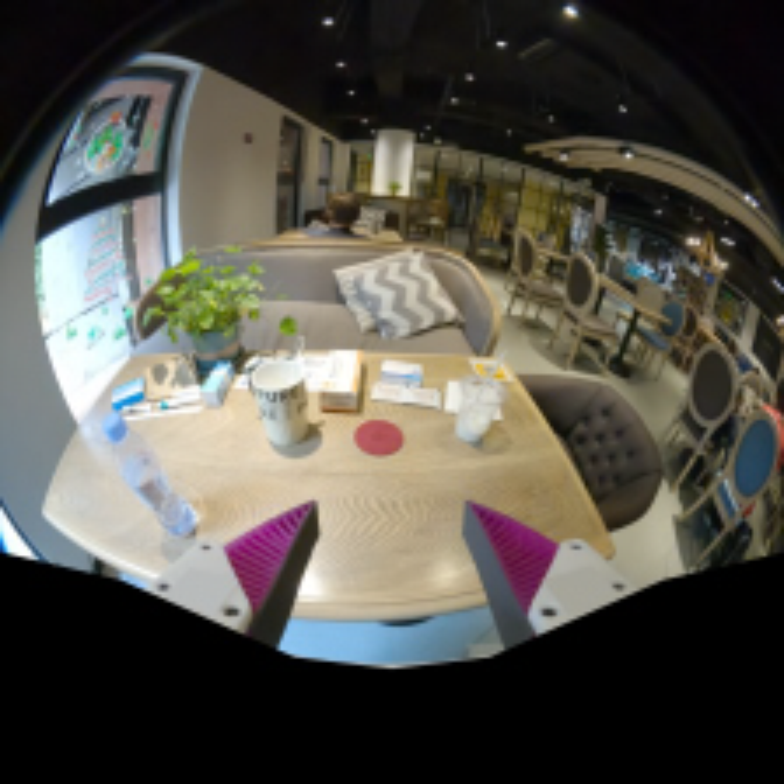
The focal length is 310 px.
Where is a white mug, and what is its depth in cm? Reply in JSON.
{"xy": [278, 386], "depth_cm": 47.3}
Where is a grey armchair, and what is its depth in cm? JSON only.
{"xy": [617, 460], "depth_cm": 72.3}
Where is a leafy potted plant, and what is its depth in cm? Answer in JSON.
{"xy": [208, 302], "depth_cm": 54.4}
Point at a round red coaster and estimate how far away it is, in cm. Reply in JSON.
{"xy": [376, 435], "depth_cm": 55.9}
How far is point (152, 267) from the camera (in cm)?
136.1
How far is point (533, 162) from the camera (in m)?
4.212
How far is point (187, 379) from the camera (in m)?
0.608
